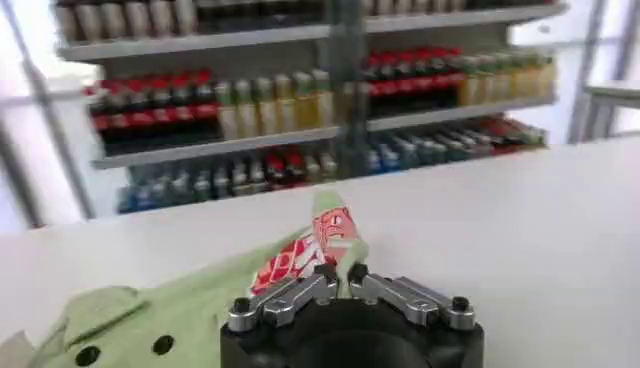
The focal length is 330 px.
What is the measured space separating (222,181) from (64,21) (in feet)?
2.281

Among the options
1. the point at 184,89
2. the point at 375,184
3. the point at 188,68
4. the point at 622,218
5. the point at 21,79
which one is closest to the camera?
the point at 622,218

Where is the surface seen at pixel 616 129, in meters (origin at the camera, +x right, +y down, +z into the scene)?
(2.140, -0.425, 2.372)

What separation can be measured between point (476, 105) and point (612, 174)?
0.930 metres

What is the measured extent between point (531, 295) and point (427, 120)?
1.121m

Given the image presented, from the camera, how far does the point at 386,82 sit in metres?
1.285

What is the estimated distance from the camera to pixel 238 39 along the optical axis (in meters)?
1.104

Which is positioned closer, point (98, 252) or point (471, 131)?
point (98, 252)

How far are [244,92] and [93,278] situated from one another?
92.8 cm

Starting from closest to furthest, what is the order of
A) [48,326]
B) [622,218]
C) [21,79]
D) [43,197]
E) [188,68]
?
[48,326]
[622,218]
[188,68]
[21,79]
[43,197]

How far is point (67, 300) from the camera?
1.135ft

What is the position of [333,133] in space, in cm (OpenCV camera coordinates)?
(4.8, -21.0, 126.6)

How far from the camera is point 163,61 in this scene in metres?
1.342

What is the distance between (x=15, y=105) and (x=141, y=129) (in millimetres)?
937

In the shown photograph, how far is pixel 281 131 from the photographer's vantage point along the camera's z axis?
1.256 metres

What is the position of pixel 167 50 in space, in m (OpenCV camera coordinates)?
(-0.510, -0.457, 1.088)

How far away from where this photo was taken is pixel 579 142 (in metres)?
1.349

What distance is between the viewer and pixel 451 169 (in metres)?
0.597

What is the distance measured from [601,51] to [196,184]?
2590mm

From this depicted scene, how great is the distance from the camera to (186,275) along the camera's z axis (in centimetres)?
35.8

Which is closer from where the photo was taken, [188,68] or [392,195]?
[392,195]

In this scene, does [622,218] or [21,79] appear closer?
[622,218]

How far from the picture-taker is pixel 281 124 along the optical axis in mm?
1247
